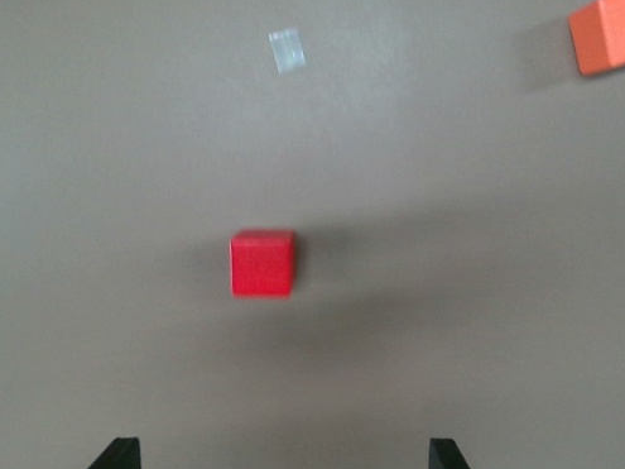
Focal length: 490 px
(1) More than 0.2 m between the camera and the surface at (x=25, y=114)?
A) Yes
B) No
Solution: A) Yes
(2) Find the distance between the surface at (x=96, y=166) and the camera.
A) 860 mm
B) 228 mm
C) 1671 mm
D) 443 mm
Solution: D) 443 mm
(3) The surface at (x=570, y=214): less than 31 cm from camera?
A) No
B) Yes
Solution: A) No
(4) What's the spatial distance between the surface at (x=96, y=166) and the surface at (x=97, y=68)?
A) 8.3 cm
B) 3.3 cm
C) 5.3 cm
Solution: A) 8.3 cm
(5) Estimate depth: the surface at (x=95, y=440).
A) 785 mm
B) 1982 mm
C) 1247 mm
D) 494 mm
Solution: D) 494 mm
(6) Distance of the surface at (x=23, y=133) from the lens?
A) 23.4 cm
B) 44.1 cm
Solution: B) 44.1 cm
